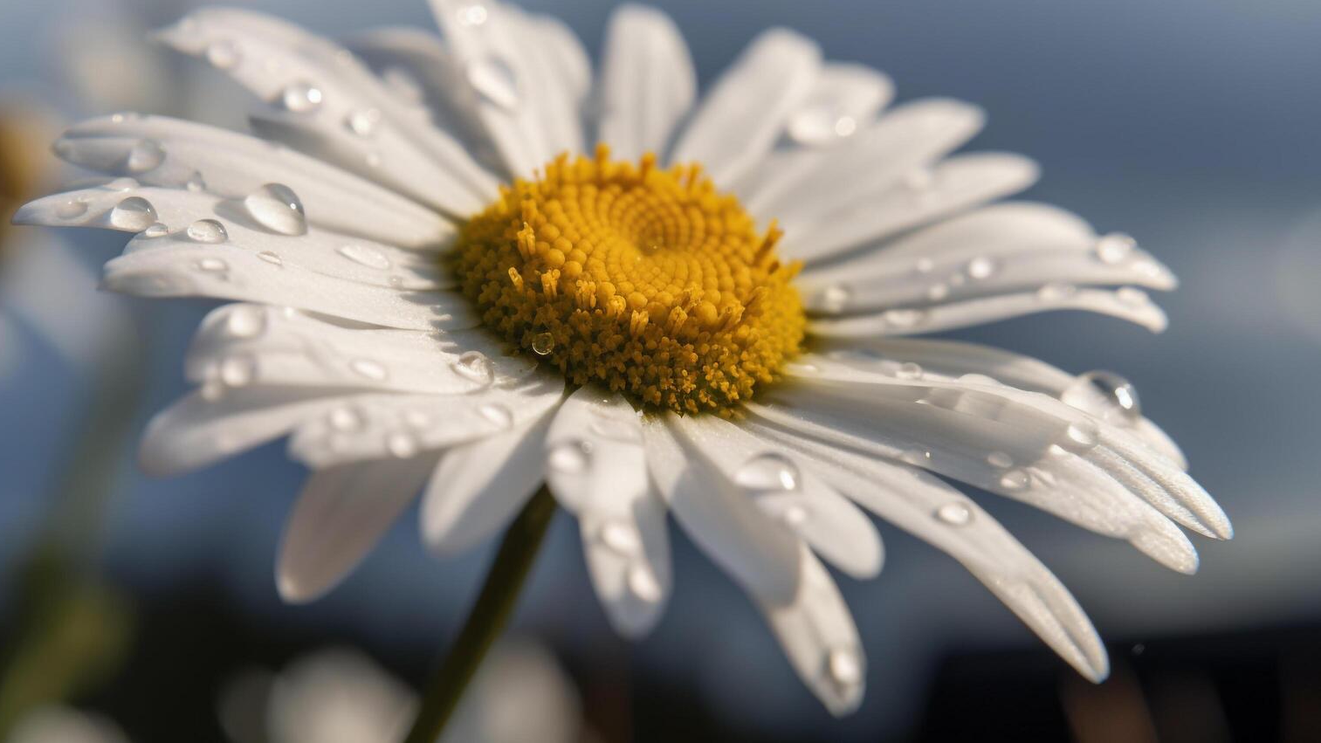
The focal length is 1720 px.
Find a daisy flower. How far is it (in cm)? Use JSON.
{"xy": [629, 310], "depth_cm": 7.3}
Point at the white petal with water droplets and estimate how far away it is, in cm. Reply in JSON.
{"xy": [244, 234], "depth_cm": 6.7}
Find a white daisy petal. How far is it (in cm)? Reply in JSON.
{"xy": [1004, 429], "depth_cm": 6.8}
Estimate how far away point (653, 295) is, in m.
0.074
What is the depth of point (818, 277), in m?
0.086
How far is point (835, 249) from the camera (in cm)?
8.7
